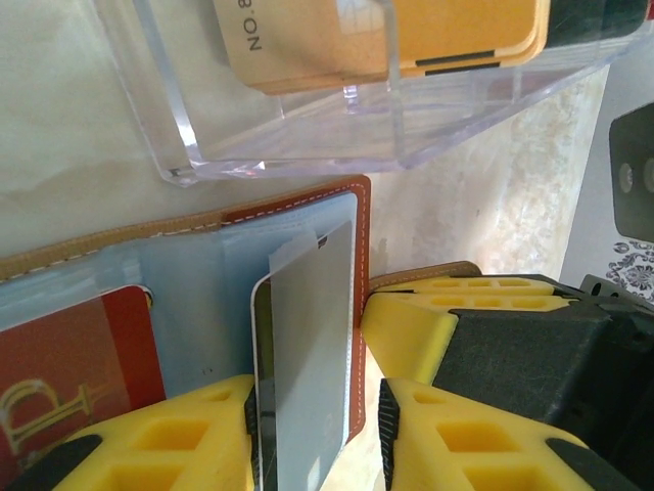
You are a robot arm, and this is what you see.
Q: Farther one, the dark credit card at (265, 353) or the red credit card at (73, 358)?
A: dark credit card
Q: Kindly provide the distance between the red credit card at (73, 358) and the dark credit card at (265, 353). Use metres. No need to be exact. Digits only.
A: 0.04
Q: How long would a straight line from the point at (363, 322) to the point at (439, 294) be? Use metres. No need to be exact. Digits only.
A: 0.03
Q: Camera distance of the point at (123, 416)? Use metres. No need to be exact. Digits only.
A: 0.07
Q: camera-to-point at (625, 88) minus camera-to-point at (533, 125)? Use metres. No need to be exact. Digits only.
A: 0.19
